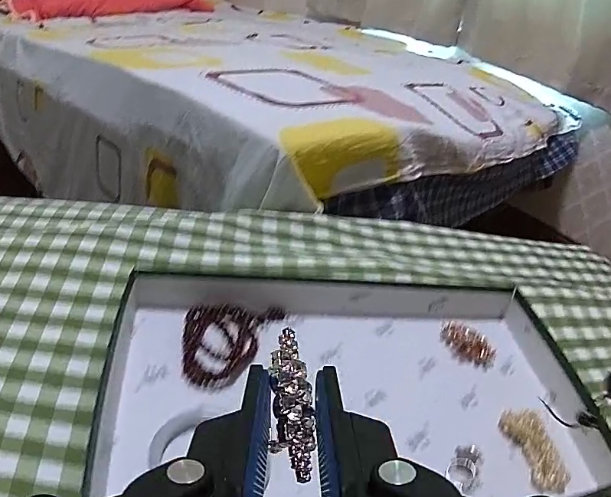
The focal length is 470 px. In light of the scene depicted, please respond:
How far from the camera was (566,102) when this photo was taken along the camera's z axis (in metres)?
1.500

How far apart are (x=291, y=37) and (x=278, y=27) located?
0.316m

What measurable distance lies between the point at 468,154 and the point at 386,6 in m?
1.225

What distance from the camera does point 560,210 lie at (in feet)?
5.407

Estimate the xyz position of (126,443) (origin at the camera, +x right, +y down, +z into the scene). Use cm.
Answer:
(-10.5, 11.4, 24.6)

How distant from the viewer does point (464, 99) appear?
1121 millimetres

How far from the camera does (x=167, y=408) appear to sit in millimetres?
274

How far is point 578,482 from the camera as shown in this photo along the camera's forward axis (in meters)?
0.260

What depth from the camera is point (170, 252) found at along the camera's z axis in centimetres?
42.1

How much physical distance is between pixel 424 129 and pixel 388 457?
0.712 m

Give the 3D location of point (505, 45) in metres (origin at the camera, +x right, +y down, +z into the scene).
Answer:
(0.744, -0.756, 1.525)

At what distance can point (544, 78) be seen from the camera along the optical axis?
1.449 meters

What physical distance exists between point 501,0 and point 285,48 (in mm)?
931

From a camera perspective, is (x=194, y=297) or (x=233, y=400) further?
(x=194, y=297)

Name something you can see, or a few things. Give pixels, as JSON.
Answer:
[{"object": "silver crystal bracelet", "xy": [290, 361]}]

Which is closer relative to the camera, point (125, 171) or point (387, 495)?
point (387, 495)

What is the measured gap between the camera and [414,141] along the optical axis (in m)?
0.707

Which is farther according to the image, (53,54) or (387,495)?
(53,54)
